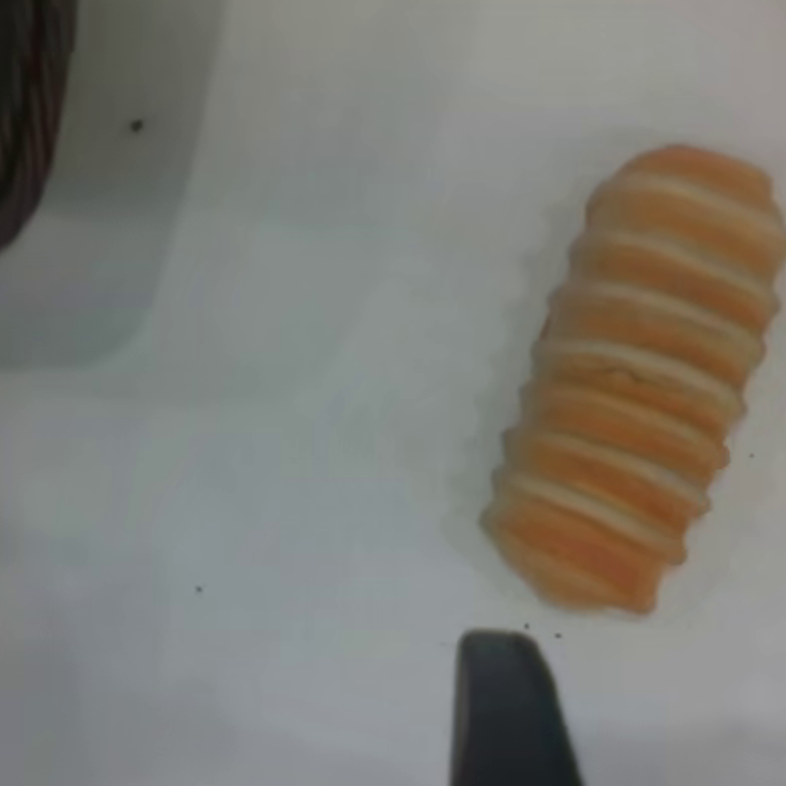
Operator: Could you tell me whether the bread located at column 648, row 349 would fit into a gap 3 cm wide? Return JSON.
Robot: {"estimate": false}
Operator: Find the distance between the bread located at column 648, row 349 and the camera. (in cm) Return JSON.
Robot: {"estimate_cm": 35.8}
